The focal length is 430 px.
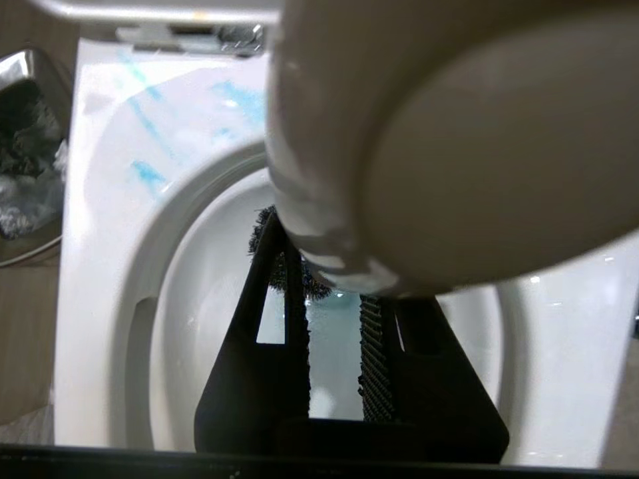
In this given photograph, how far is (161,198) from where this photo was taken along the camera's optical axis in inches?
11.74

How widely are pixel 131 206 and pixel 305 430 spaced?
0.275 metres

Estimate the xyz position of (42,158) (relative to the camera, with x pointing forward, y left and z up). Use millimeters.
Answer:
(557, 386, 113)

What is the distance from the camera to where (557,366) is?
0.916ft

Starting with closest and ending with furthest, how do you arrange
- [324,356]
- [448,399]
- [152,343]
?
[448,399] → [152,343] → [324,356]

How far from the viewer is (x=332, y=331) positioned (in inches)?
17.70

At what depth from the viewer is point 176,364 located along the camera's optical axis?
376 mm

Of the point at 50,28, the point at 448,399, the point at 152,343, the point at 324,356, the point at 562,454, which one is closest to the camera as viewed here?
the point at 448,399

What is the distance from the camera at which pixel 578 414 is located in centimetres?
27.9

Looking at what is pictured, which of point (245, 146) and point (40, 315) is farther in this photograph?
point (40, 315)

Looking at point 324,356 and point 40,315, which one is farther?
point 40,315

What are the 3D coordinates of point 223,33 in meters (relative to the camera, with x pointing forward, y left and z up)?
(0.277, 0.065, 0.137)

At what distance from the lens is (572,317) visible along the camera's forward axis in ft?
0.911

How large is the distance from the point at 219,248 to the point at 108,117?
0.147 m

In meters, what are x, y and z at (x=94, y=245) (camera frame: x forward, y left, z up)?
(0.300, 0.166, -0.004)

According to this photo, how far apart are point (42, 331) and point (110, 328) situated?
55.0 cm

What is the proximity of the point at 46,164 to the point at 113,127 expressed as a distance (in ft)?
1.098

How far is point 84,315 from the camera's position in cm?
29.7

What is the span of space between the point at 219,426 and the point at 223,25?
26.6 centimetres

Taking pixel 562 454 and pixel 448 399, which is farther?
pixel 562 454

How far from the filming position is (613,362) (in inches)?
10.91

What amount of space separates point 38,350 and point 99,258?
56.7 centimetres

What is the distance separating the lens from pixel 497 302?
0.338 m
